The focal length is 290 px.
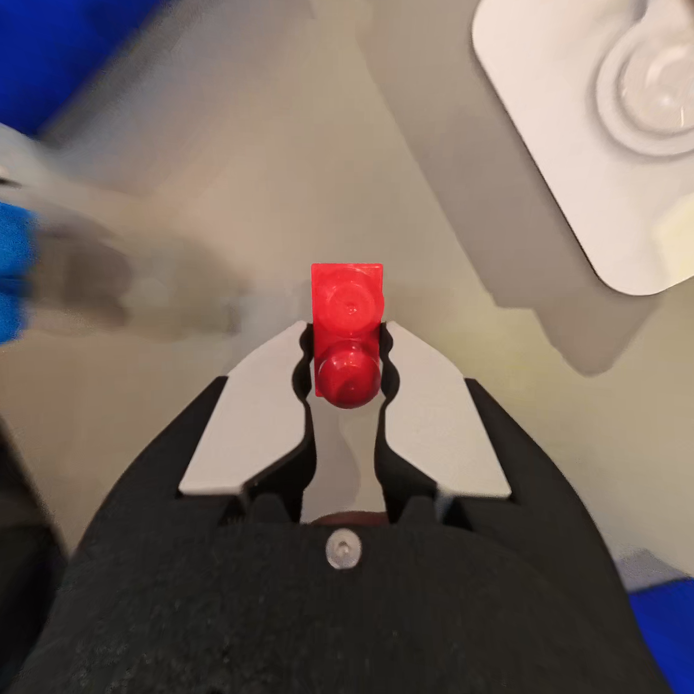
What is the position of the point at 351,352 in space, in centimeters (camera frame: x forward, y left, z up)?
(11.6, -0.2, -0.2)

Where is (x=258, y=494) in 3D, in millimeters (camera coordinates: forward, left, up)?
(64, 19, -32)

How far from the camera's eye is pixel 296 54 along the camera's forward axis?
0.702 feet

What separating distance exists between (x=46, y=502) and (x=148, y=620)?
0.340 m

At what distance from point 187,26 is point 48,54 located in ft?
0.319

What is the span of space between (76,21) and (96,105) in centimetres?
4.8

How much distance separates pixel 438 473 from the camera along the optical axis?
0.065m

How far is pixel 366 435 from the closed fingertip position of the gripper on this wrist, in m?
0.112

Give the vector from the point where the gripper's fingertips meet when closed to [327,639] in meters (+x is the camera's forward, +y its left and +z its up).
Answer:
(-0.104, 0.002, -0.050)

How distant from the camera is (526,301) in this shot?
8.08 inches

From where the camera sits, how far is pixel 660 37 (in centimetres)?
17.7

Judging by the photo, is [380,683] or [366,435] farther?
[366,435]

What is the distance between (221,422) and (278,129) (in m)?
0.233

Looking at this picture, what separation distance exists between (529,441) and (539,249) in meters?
0.182

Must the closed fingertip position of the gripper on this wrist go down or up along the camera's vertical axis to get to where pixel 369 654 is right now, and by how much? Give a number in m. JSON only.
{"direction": "down", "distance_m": 0.051}

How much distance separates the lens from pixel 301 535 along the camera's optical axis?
51 millimetres

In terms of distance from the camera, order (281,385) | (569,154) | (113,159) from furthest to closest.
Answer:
(113,159), (569,154), (281,385)

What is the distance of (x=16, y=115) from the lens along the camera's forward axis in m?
0.222

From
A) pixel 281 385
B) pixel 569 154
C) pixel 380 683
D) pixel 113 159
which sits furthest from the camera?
pixel 113 159

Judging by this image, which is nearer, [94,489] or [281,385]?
[281,385]

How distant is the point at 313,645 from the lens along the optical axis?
40mm

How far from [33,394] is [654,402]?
1.600ft

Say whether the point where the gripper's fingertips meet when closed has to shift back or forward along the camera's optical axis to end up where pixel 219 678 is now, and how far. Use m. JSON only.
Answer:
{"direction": "back", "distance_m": 0.106}

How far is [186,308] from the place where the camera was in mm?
236

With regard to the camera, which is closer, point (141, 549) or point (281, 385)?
point (141, 549)

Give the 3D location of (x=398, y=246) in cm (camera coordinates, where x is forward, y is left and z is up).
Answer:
(21.4, -3.8, 7.4)

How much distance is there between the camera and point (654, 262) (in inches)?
7.51
